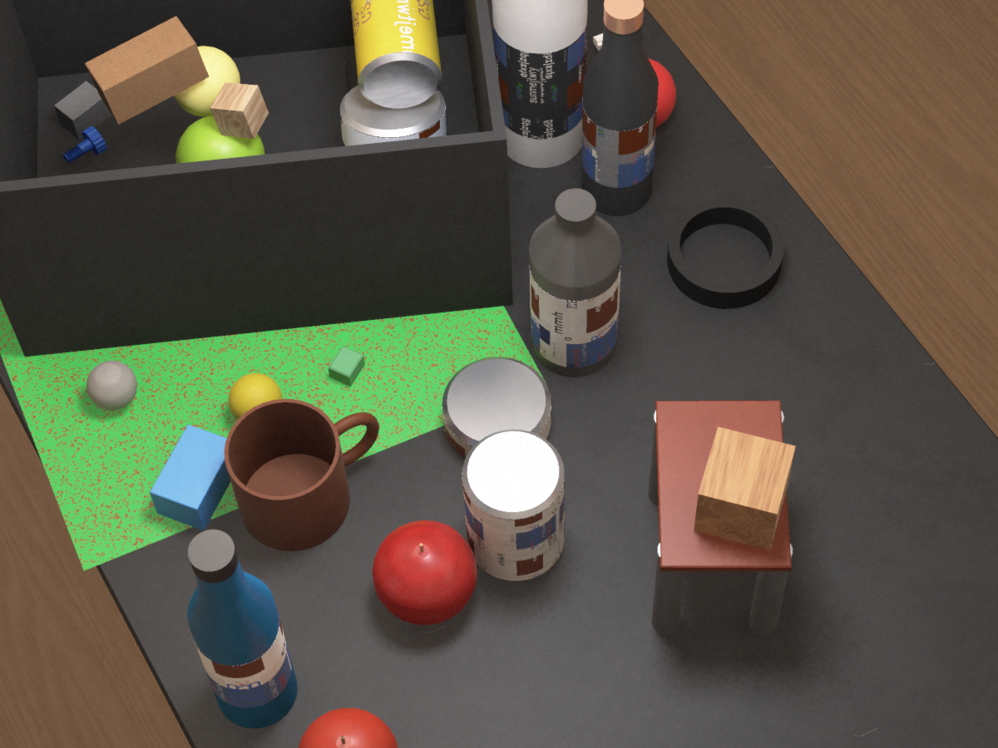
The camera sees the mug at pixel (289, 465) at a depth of 1.6 metres.
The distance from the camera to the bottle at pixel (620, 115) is 1.6 metres.
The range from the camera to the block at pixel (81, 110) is 1.8 metres.
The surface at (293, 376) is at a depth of 1.6 metres.
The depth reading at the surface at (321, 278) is 1.6 metres.
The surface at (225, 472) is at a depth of 1.6 metres.
